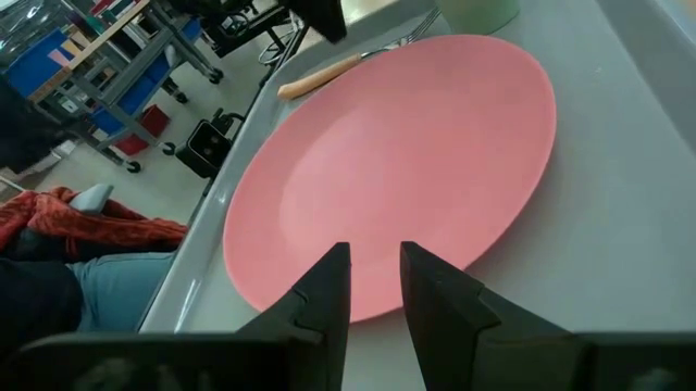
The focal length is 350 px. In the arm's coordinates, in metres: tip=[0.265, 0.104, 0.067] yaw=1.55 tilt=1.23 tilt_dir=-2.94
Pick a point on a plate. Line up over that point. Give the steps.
Plate: at (402, 163)
Going straight down, the gripper lands at: (461, 344)
Offset right in the picture ~ -0.010 m
Offset up in the picture ~ 0.126 m
Picture right, in the arm's axes = (cos(yaw), sin(yaw)) = (cos(1.55), sin(1.55)) = (0.021, 1.000)
Picture up, in the arm's axes = (-sin(yaw), cos(yaw)) = (-1.000, 0.021)
Move = offset right * picture right + offset up * picture up = -0.010 * (0.021, 1.000) + 0.126 * (-1.000, 0.021) = (-0.126, -0.007) m
New position = tip + move = (0.265, 0.104) + (-0.126, -0.007) = (0.139, 0.097) m
Distance to move = sqrt((-0.126)**2 + (-0.007)**2) = 0.126 m
Already lined up (within 0.02 m)? 0.126 >= 0.02, so no
